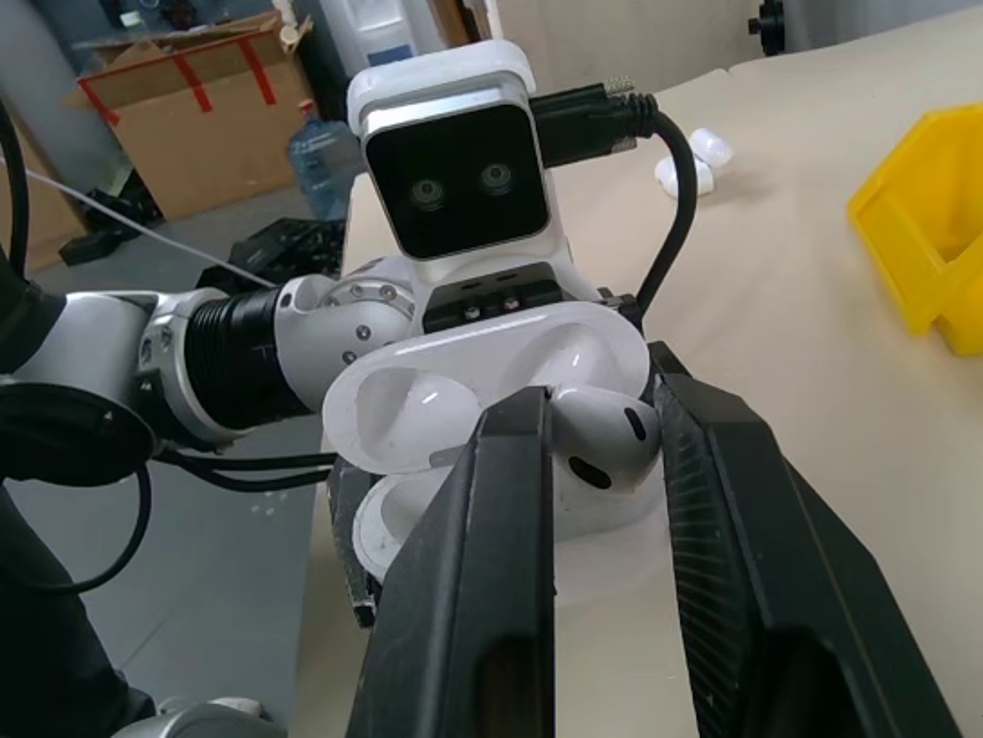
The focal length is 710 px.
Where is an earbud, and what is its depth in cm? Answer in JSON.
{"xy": [606, 435], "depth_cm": 9.8}
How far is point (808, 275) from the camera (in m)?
0.412
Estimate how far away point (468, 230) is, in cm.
19.2
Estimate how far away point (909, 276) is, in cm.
32.9
